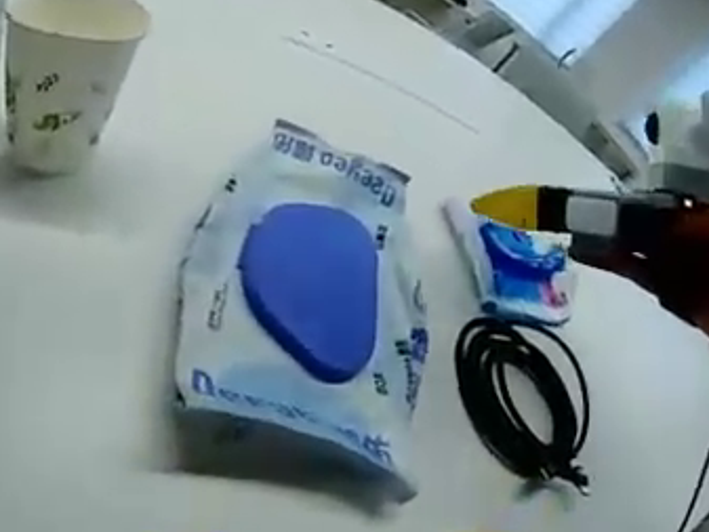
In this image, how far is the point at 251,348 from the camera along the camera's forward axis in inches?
6.70

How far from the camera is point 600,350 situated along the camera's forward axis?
0.395 metres

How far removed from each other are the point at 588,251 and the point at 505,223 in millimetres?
56

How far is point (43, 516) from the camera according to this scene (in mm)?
97

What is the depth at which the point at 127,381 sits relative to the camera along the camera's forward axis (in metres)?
0.143

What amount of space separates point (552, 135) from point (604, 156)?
1502mm

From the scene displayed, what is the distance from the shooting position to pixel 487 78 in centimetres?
98.8

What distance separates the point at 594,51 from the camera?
2.730 meters

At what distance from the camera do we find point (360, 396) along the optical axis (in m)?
0.187

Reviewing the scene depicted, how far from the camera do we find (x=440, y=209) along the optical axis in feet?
1.189

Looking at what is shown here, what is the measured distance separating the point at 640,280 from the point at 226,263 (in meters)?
0.241

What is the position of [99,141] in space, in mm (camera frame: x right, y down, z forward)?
(-136, -74, 210)

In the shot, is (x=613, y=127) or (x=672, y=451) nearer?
(x=672, y=451)

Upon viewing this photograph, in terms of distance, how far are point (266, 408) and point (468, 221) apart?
0.781 ft

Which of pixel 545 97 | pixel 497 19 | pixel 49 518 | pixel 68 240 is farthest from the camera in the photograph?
pixel 497 19

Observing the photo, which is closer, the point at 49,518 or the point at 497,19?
the point at 49,518

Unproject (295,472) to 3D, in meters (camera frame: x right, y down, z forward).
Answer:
(-0.023, 0.078, 0.156)

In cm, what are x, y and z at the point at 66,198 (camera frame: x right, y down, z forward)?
(-13.3, -3.8, 17.7)

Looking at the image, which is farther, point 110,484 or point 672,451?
point 672,451

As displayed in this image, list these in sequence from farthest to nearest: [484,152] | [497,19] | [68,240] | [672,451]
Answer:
[497,19], [484,152], [672,451], [68,240]

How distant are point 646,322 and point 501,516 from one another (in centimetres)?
53.8

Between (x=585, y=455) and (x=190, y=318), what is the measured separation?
0.284m

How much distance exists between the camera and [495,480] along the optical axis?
0.686ft
